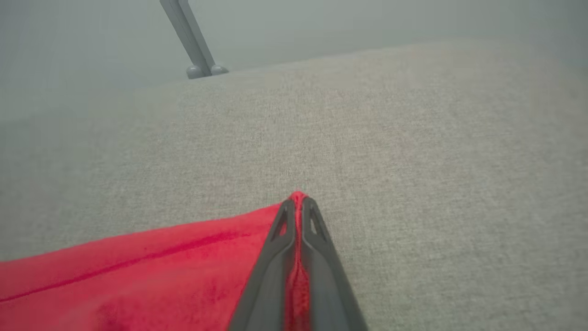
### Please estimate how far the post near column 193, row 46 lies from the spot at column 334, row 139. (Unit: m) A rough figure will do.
0.51

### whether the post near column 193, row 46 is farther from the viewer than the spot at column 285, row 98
Yep.

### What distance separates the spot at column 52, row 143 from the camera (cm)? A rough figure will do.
22

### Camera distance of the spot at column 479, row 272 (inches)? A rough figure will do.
4

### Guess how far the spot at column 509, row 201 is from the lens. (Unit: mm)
124

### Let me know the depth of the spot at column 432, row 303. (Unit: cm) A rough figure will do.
10

